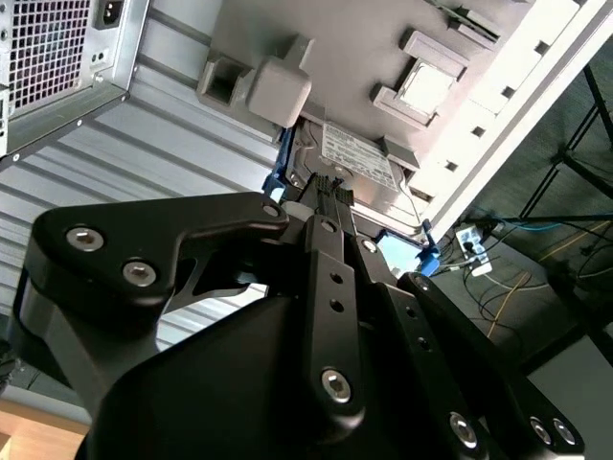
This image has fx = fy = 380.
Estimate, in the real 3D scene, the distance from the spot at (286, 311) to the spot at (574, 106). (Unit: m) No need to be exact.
About 1.36m.
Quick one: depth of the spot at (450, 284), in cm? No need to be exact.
About 150cm.
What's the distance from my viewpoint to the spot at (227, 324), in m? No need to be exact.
About 0.08m.
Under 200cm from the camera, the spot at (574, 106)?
Yes.
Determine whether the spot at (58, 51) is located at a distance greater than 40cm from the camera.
No.
